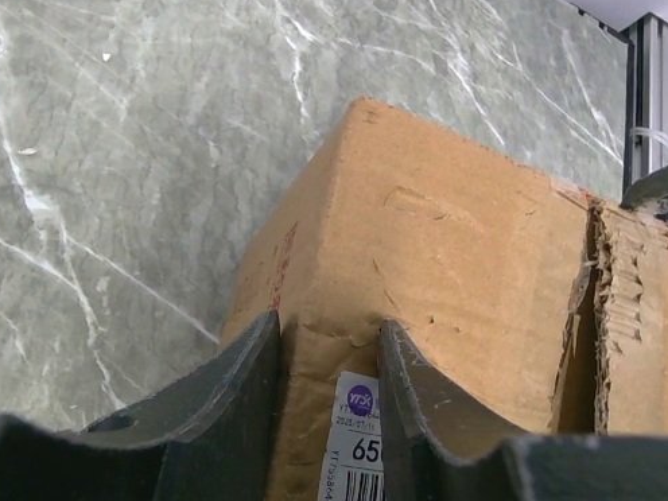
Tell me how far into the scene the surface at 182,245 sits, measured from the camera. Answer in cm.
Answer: 31.6cm
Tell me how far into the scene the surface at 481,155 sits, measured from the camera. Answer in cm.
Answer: 17.1cm
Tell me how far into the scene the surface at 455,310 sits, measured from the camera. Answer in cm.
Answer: 15.6cm
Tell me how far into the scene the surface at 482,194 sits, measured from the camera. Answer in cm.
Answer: 16.8cm
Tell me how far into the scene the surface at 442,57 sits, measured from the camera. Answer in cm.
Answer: 43.7cm
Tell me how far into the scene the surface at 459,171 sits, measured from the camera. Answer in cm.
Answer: 16.7cm
